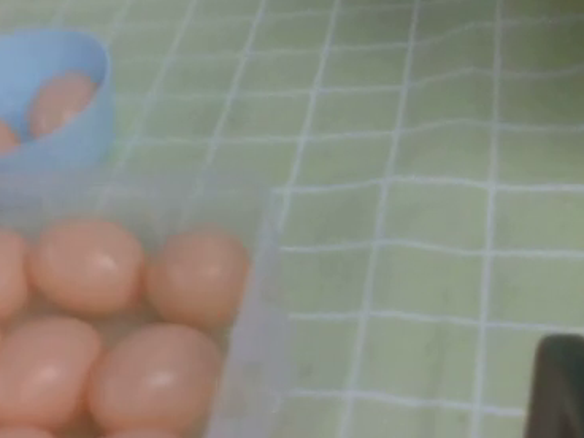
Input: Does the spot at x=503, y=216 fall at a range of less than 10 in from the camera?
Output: nope
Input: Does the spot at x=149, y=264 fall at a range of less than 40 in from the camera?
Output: yep
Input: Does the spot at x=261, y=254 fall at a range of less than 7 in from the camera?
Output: nope
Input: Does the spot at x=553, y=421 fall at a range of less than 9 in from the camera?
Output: yep
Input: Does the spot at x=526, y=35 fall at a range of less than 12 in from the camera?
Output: nope
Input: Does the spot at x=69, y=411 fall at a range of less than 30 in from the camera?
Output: yep
